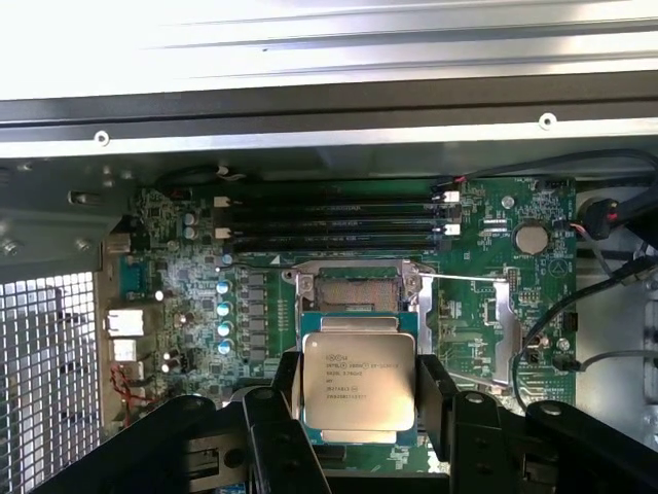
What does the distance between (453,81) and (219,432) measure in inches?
4.47

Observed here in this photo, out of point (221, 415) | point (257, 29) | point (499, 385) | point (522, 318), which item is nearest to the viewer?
point (221, 415)

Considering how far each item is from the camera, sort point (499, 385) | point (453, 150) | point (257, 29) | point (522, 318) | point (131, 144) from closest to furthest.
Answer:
point (131, 144) < point (453, 150) < point (499, 385) < point (522, 318) < point (257, 29)

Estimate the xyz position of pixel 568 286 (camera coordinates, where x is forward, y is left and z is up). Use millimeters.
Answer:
(265, -158, -23)

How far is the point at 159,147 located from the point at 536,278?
0.792 ft

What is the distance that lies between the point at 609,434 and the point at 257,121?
0.120 meters

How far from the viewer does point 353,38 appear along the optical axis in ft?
0.941

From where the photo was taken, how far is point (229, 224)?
0.272 m

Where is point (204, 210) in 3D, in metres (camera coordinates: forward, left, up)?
(0.282, 0.087, 0.029)

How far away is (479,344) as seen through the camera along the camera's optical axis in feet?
0.887

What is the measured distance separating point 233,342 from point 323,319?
153 millimetres

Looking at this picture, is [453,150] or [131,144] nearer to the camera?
[131,144]

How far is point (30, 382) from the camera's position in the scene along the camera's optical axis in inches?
12.06

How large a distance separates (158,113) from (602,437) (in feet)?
0.475

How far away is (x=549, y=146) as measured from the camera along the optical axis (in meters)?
0.181

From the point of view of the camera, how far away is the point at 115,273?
0.269m

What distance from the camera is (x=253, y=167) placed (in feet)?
0.842

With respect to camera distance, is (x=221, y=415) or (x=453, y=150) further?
(x=453, y=150)

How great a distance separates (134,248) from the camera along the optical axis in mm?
281

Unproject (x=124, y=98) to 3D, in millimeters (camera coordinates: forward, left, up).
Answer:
(126, 64, 48)

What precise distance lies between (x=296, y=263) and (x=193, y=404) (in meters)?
0.179

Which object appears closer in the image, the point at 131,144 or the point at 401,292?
the point at 131,144

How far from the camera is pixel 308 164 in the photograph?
23.8 cm
